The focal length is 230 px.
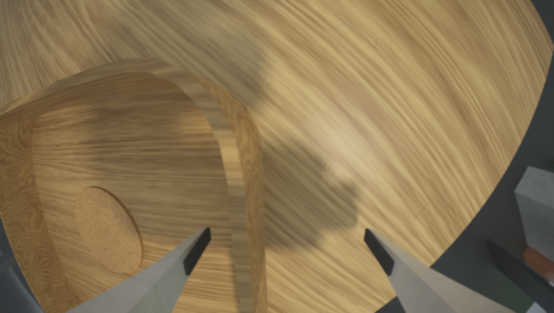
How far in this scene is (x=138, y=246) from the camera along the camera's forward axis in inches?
6.02

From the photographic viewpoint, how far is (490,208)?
0.994 metres

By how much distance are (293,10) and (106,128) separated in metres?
0.163

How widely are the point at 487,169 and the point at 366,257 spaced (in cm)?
13.3

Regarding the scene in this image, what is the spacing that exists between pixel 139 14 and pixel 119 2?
0.107 ft

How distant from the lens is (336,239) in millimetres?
151

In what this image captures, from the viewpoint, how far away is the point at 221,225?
149mm

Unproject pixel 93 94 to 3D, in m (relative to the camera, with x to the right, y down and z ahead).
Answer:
(-0.117, -0.040, 0.107)

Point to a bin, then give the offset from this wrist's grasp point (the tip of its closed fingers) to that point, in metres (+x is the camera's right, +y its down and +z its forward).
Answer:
(146,172), offset (-0.102, -0.037, 0.014)

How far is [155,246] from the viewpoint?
0.156 metres

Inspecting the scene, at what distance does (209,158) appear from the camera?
142 mm

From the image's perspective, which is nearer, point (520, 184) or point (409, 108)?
point (409, 108)

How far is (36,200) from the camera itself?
0.155 meters

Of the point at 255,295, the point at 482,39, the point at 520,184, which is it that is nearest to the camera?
the point at 255,295

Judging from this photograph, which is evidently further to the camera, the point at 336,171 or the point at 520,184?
the point at 520,184

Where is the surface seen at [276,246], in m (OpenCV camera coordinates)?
(0.000, 0.064, 0.154)

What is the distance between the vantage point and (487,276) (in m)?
1.089

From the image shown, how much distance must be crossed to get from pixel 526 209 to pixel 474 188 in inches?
73.15

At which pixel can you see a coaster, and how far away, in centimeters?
(109, 229), 15.2 centimeters
